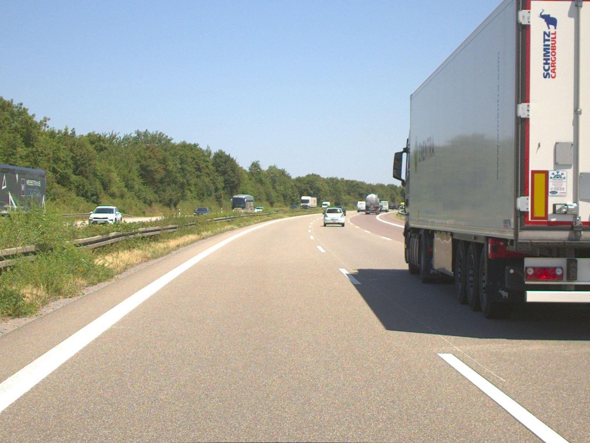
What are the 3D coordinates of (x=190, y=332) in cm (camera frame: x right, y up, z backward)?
(-124, -131, -1504)

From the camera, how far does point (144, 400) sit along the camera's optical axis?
32.2 ft

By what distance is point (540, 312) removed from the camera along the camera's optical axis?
626 inches

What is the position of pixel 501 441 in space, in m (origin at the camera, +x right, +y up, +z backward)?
(1.35, -1.43, -8.30)

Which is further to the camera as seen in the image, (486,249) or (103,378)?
(486,249)

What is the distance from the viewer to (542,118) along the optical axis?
1334 centimetres

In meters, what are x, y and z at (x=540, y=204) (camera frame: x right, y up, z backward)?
(2.61, 0.18, -13.50)

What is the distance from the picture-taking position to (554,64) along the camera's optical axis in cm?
1290

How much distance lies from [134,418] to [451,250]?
1502cm

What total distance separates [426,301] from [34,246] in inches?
296

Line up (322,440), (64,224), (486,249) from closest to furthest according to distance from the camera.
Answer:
(322,440) → (486,249) → (64,224)

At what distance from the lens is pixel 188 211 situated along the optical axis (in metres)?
59.7

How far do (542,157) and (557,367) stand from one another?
92.9 inches

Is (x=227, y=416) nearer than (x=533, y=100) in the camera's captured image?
Yes

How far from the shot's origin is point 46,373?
11.3m

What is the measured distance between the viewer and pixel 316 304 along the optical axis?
19450 millimetres

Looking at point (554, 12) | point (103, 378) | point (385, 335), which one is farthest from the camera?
point (385, 335)

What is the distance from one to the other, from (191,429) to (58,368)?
340 centimetres

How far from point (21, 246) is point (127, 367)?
11.5m

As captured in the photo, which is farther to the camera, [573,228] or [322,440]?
[573,228]

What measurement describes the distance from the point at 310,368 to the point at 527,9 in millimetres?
5267

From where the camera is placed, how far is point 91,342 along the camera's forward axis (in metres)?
13.9

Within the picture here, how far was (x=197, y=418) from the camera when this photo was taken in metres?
9.11
